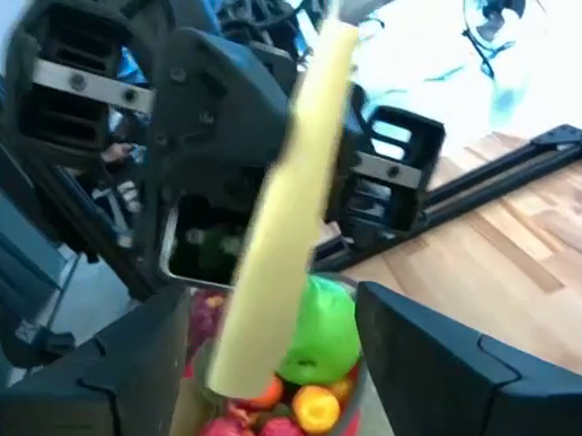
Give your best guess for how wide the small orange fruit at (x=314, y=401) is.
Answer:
1.2 inches
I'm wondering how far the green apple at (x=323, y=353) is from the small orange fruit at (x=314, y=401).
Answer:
1.3 inches
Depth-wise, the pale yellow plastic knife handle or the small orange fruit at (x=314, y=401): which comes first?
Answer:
the pale yellow plastic knife handle
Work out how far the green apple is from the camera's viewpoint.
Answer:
11.5 inches
